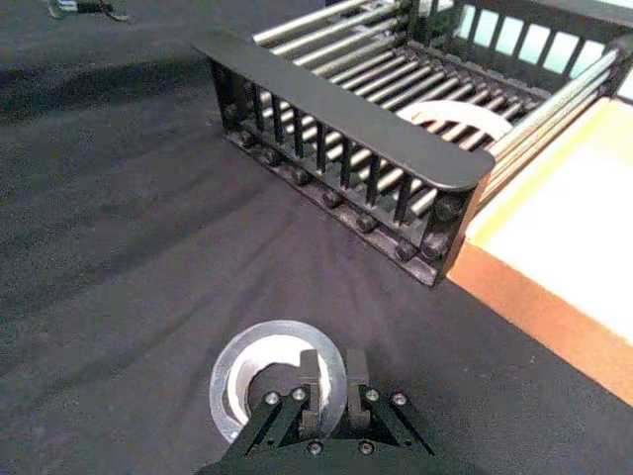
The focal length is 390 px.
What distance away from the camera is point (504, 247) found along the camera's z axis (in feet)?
0.818

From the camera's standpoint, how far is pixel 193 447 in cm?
17.6

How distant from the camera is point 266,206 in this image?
0.913ft

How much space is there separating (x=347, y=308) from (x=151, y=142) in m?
0.230

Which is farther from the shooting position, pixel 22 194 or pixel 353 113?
pixel 22 194

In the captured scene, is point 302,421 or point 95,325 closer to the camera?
point 302,421

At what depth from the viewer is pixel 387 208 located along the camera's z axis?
252 millimetres

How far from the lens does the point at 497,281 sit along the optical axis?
0.206 metres

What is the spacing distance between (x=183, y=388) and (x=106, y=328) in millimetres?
61

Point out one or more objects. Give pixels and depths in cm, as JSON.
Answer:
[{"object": "silver tape", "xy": [259, 366], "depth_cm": 19.2}]

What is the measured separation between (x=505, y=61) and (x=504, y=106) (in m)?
0.106

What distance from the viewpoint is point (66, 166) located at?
1.022ft

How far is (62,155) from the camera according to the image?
321 mm

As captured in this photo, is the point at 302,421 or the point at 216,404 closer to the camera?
the point at 302,421

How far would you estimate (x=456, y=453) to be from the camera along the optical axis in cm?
17.2

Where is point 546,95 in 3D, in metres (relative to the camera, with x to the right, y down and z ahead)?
(0.198, -0.129, 0.336)

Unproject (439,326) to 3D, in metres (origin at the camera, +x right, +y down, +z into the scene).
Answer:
(0.067, 0.046, 0.215)

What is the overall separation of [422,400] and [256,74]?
19.9cm
